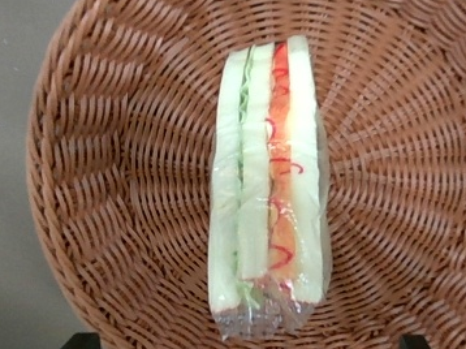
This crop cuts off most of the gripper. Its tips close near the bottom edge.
<question>In the left-right direction, how far is the sandwich from the fingers in centimeters?</question>
<answer>Right 0.3 centimetres.</answer>
<question>how far forward along the tool axis is the basket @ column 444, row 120 relative to the finger tips
Answer in centimeters.</question>
<answer>About 14.9 centimetres.</answer>
<question>Along the gripper's pointing direction, how far is the fingertip plane from the sandwich in centimeters?</question>
<answer>About 6.7 centimetres.</answer>
<question>Find the left/right offset of the basket relative to the tips of the gripper. Answer in centimeters.</question>
<answer>Right 10.4 centimetres.</answer>
